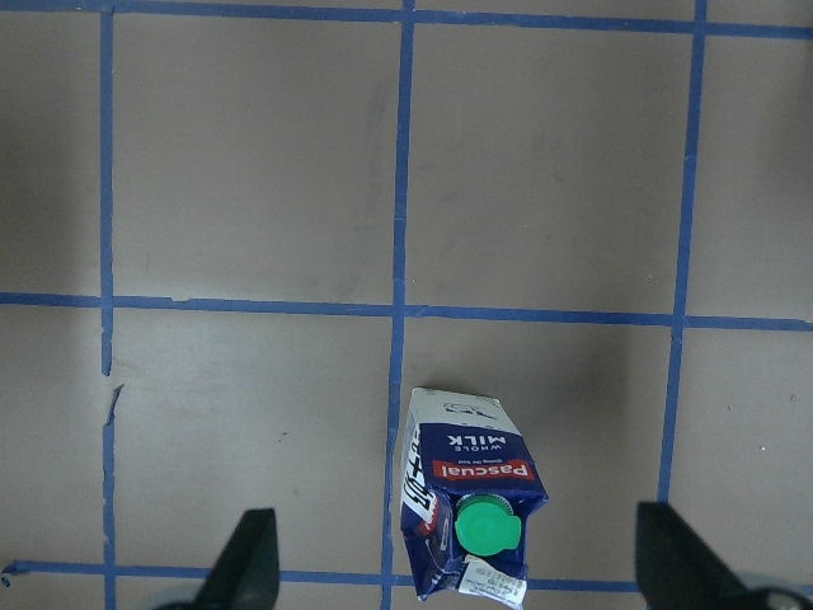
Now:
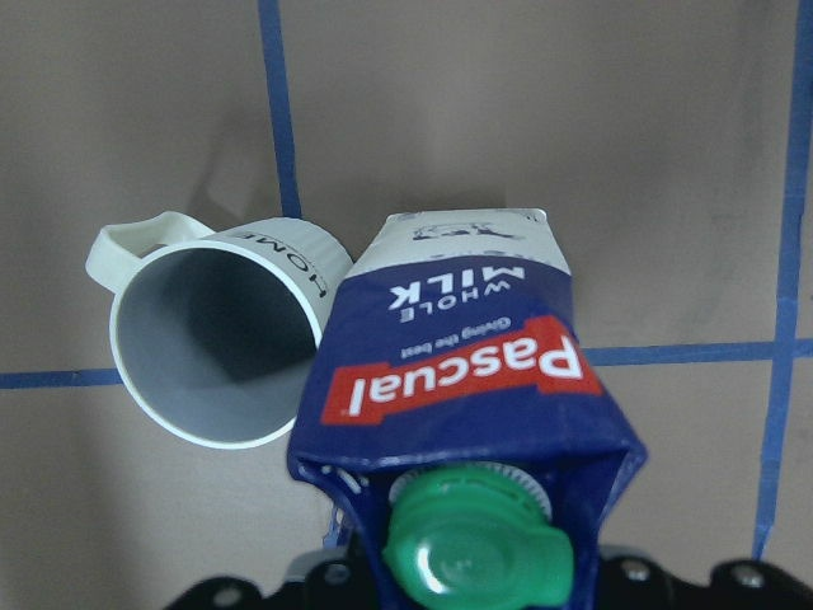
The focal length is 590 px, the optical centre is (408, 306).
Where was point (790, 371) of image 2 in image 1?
[403, 325]
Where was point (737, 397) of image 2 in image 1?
[373, 339]
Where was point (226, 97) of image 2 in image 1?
[75, 126]
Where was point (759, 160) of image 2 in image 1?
[379, 196]
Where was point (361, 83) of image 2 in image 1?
[157, 128]
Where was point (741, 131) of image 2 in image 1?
[369, 179]
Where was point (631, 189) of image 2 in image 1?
[310, 206]
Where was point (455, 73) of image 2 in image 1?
[211, 129]
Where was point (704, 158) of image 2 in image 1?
[349, 192]
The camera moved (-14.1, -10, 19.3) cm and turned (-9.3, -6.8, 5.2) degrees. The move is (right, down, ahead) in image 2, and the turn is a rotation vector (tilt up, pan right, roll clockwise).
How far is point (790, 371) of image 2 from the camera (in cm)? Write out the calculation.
In image 1: (403, 325)
Lens distortion: small
Corrected for the turn = (403, 325) rotated by (9.3, 6.8, -5.2) degrees = (471, 226)
Shift in x = 471 - 790 = -319 px
Pixels from centre = 471 - 408 = 63 px
Depth = (focal length * move right - pixels from centre * move ahead) / shift = (590 * (-14.1) - 63 * 19.3) / (-319) = (-8319 - 1215.9) / (-319) = -9534.9 / (-319) = 29.9 cm
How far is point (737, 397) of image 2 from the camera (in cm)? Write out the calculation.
In image 1: (373, 339)
Lens distortion: small
Corrected for the turn = (373, 339) rotated by (9.3, 6.8, -5.2) degrees = (442, 243)
Shift in x = 442 - 737 = -295 px
Pixels from centre = 442 - 408 = 34 px
Depth = (focal length * move right - pixels from centre * move ahead) / shift = (590 * (-14.1) - 34 * 19.3) / (-295) = (-8319 - 656.2) / (-295) = -8975.2 / (-295) = 30.4 cm
